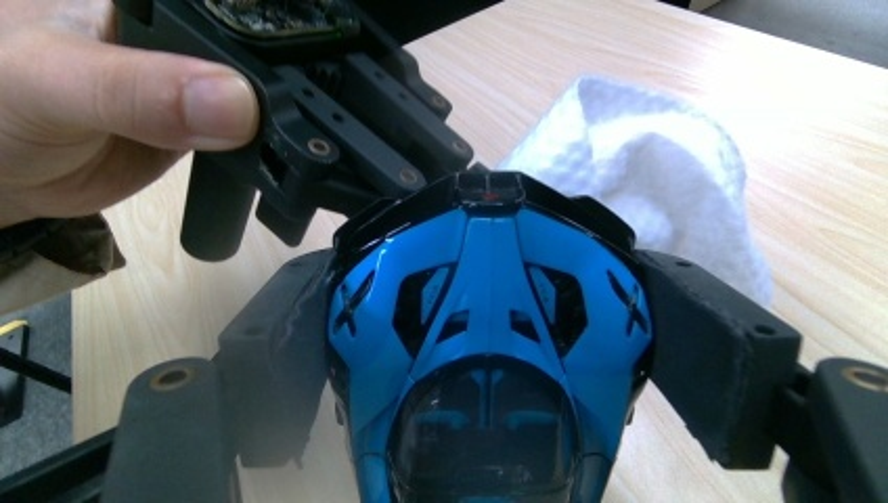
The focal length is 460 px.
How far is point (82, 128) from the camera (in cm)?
11.1
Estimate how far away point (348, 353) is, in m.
0.076
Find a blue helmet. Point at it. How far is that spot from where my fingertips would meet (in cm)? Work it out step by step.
Where the fingertips would meet: pixel (479, 277), depth: about 11.2 cm
Blue helmet: pixel (489, 321), depth: about 7.3 cm
Ahead = object depth - fingertip depth = 7.3 - 11.2 = -3.9 cm
Right of the fingertips: about -0.1 cm
Down from the fingertips: about 0.5 cm
Distance = sqrt(ahead^2 + right^2 + down^2) = sqrt((-3.9)^2 + (-0.1)^2 + 0.5^2) = 3.9 cm
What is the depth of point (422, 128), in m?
0.133
